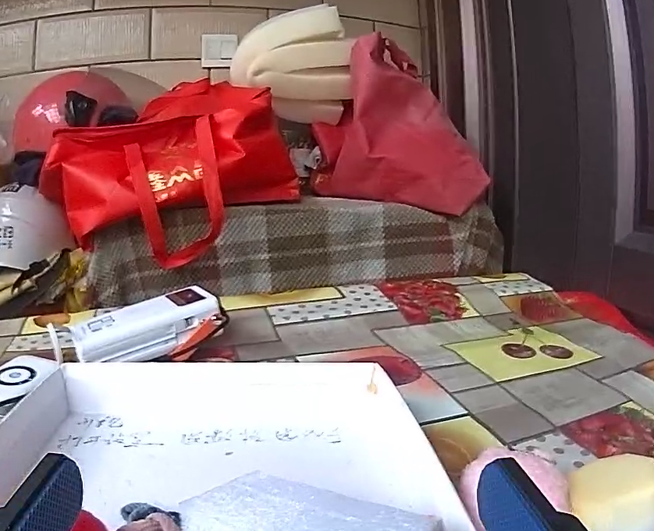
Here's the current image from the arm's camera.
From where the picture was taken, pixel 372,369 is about 345 mm away.
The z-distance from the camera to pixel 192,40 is 999 mm.
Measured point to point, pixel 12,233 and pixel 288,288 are 500 mm apart.
